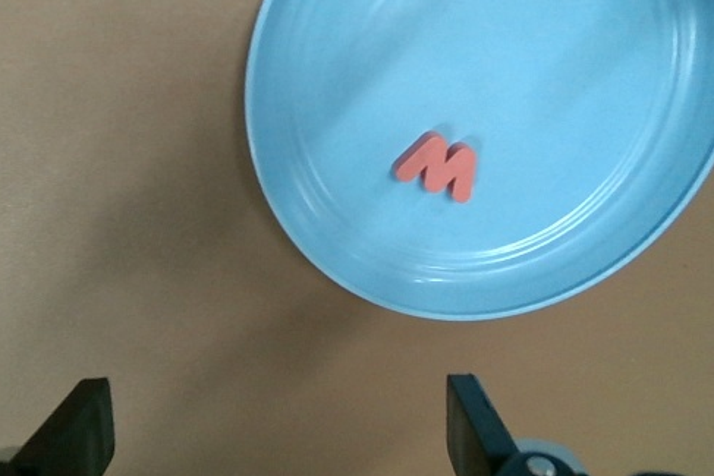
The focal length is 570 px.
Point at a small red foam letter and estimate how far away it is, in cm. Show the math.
Location: (443, 164)
Opposite edges: (406, 152), (473, 176)
Span in pixels = √((473 − 406)² + (176 − 152)²) = 71 px
True span ≈ 3.1 cm
Depth = focal length × true span / span in pixels = 570 × 3.1 / 71 = 24.9 cm
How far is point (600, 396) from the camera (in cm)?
31.3
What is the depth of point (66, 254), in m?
0.250
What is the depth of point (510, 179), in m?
0.252
